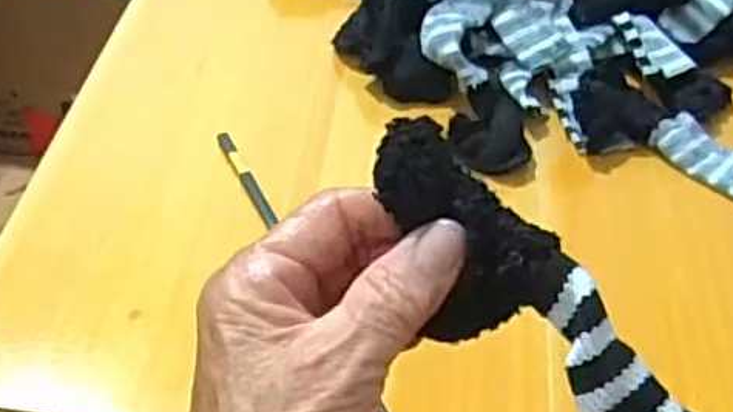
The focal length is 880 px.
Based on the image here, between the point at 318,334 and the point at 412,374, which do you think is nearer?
the point at 318,334

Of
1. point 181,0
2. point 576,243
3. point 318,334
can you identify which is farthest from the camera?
point 181,0

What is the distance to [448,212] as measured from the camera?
26.3cm

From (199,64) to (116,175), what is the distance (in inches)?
4.52

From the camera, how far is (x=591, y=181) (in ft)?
1.789

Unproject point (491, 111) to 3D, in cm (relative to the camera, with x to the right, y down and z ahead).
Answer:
(7.8, -5.8, 55.1)

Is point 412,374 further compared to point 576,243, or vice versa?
point 576,243

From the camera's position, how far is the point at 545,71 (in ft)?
1.924

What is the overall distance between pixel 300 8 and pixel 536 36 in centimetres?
17.8

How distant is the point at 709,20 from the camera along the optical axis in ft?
2.042

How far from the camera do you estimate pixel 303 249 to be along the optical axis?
0.265 metres

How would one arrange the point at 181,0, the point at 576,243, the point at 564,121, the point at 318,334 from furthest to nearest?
1. the point at 181,0
2. the point at 564,121
3. the point at 576,243
4. the point at 318,334

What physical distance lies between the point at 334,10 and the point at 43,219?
270 mm

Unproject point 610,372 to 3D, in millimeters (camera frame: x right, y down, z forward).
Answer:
(69, 47, 248)

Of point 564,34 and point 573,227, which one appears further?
point 564,34

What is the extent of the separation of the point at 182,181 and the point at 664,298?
28.2 centimetres

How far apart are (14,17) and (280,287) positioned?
1062 mm

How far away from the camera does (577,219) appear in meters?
0.525

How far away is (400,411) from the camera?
16.27 inches

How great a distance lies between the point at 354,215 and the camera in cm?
27.1

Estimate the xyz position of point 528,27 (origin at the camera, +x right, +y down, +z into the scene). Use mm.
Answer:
(108, -119, 593)

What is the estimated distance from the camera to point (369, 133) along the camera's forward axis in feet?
1.924

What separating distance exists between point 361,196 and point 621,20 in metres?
0.400
